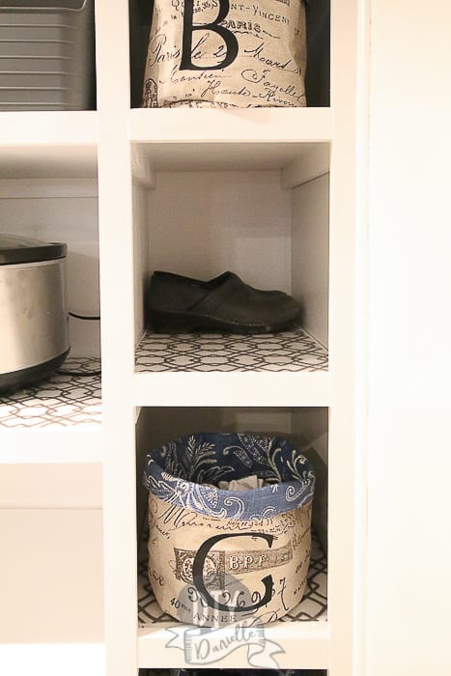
1. Judging from the image, how far is the black clog shoe at pixel <217, 305> from the burlap basket at pixel <229, 527>?
1.4 ft
2. Which has the larger distance to the camera, the point at <355, 131> or the black clog shoe?
the black clog shoe
3. How much distance separates the camera from the burlap basket at pixel <229, 527>?
5.7 ft
4. what depth is the point at <7, 261> at
5.8 ft
5. Give the depth of the point at <409, 26> relative to the camera.
5.2 ft
